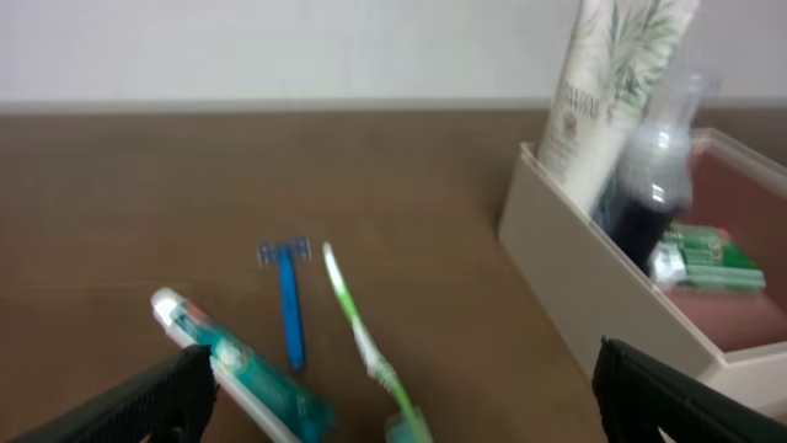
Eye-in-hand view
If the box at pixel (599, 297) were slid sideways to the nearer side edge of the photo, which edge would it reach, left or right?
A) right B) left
A
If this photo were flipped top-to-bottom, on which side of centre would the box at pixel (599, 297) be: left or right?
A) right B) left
A
